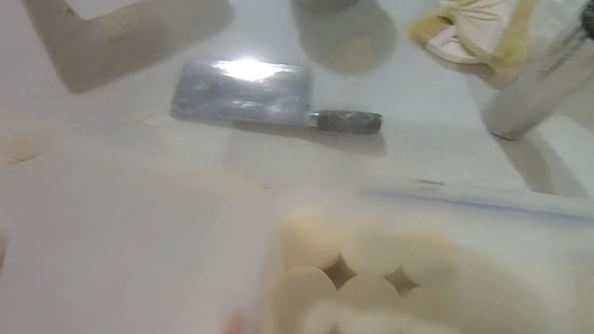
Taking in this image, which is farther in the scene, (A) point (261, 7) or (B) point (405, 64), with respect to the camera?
(A) point (261, 7)

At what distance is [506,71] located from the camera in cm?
51.4

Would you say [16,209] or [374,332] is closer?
[374,332]

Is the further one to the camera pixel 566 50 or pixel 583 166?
pixel 583 166

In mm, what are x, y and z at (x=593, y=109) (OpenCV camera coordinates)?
(447, -88, 510)

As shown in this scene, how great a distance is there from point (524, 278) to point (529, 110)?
217mm

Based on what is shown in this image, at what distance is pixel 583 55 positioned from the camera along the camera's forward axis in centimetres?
36.5

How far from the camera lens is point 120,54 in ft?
1.916

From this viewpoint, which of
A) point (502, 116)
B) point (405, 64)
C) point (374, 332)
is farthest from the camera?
point (405, 64)

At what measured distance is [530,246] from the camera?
0.392m

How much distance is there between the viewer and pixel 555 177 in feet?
1.568

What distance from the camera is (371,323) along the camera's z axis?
1.119 feet

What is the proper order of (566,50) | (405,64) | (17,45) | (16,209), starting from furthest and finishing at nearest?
(17,45) > (405,64) > (16,209) > (566,50)

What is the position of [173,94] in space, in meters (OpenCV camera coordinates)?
(-0.188, -0.111, 0.515)

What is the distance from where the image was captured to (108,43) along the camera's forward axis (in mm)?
571

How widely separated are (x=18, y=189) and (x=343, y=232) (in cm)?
42.1

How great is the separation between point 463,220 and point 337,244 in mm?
144

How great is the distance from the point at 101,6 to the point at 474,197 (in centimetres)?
60.9

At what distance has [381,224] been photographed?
0.371 metres

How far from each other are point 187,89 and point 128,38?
0.183 m

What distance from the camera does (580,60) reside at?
37.0cm

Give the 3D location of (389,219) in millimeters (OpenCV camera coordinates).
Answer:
(102, 57, 372)

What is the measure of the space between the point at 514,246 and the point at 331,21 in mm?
421
